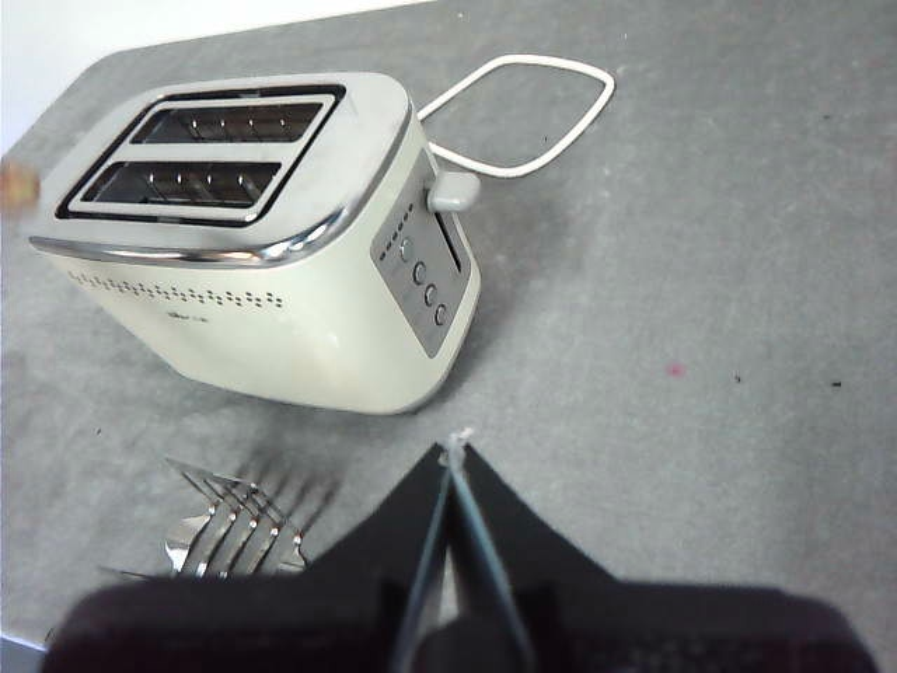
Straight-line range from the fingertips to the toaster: 8.7 inches.
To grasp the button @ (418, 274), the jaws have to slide left.
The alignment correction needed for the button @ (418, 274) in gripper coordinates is 0.9 inches to the left and 1.2 inches down.
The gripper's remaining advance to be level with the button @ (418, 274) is 9.8 inches.
